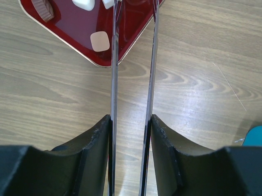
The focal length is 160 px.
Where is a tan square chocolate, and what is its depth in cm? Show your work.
Location: (99, 41)
Edges: (98, 31), (101, 51)
Span in pixels = √((101 - 98)² + (51 - 31)²) = 20 px
True span ≈ 2.8 cm
Depth = focal length × true span / span in pixels = 160 × 2.8 / 20 = 22.4 cm
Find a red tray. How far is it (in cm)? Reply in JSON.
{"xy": [74, 24], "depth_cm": 24.0}
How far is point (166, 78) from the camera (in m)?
0.262
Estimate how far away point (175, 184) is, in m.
0.067
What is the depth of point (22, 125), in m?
0.296
